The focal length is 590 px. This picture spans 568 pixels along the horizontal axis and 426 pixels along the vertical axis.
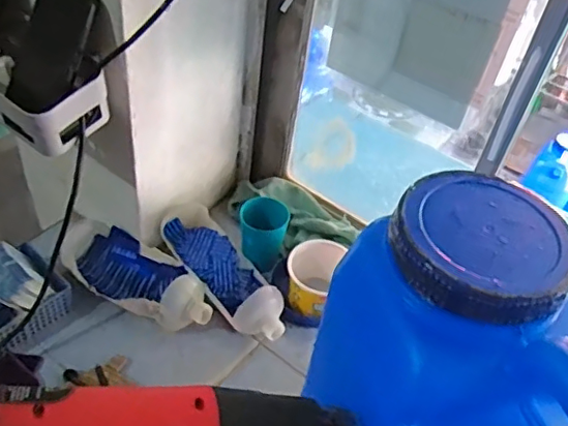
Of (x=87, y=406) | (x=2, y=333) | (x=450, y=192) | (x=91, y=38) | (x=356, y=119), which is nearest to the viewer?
(x=87, y=406)

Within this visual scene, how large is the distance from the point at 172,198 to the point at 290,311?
0.240m

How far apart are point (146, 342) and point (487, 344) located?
20.79 inches

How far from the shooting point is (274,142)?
0.937 meters

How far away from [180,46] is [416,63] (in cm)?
28.7

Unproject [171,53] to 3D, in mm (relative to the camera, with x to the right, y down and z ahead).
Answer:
(-136, -193, 705)

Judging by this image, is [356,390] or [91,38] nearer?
[356,390]

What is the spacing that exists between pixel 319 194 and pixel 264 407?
57.7cm

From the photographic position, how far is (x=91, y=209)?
2.746 ft

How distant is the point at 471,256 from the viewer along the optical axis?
38.3 cm

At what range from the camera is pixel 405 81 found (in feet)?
2.439

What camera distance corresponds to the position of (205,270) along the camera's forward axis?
861 millimetres

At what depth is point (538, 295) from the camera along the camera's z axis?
1.196 feet

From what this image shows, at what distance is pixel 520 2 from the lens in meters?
0.624

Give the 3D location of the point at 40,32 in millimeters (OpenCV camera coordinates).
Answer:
(-261, -194, 622)

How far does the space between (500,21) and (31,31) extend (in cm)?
50.2

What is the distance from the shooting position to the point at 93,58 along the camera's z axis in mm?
645

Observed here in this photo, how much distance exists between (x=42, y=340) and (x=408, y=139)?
0.554m

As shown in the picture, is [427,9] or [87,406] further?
[427,9]

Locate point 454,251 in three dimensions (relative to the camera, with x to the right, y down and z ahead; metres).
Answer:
(0.109, 0.025, 0.383)

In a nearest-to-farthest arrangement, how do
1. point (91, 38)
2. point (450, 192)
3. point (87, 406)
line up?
point (87, 406) → point (450, 192) → point (91, 38)

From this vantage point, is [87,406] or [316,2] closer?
[87,406]

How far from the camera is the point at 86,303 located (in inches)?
31.95
